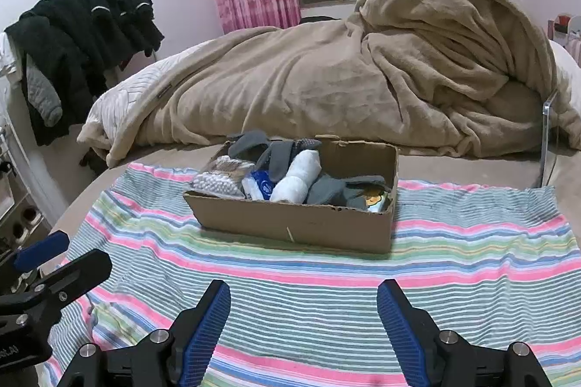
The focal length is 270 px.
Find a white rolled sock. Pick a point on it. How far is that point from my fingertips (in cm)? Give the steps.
Where the fingertips would meet: at (305, 286), depth ≈ 12.9 cm
White rolled sock: at (297, 178), depth ≈ 29.2 cm
Ahead = object depth − fingertip depth = 29.2 − 12.9 = 16.3 cm
Right of the fingertips ≈ -0.8 cm
Down from the fingertips ≈ -7.4 cm
Straight-line distance = √(ahead² + right² + down²) = √(16.3² + (-0.8)² + (-7.4)²) = 17.9 cm
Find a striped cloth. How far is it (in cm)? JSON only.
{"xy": [460, 271], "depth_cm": 23.5}
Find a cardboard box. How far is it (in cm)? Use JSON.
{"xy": [295, 226], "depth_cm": 28.8}
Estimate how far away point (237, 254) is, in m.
0.315
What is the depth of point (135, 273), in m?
0.296
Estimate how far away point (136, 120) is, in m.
0.572
